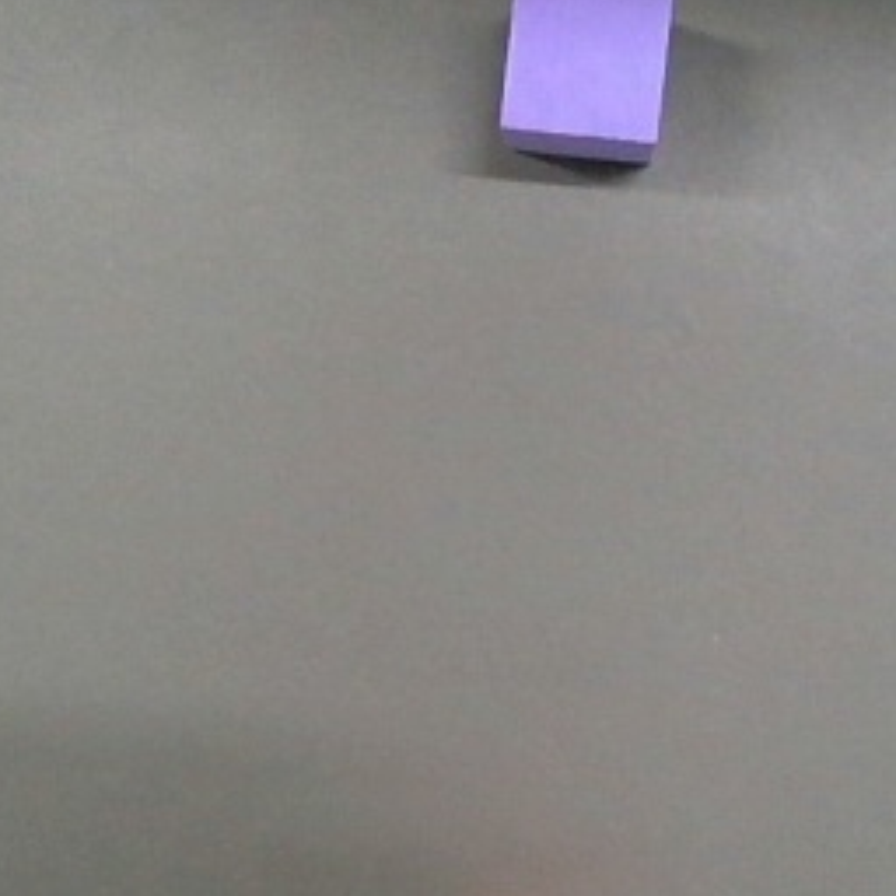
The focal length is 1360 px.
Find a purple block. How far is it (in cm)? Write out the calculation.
Location: (582, 75)
Opposite edges: (510, 58), (663, 74)
Size in pixels = √((663 - 510)² + (74 - 58)²) = 154 px
Physical size ≈ 5.9 cm
Depth = focal length × physical size / size in pixels = 1360 × 5.9 / 154 = 52.1 cm
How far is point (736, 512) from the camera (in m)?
0.598
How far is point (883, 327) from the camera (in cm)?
58.4
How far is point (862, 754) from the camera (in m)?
0.609
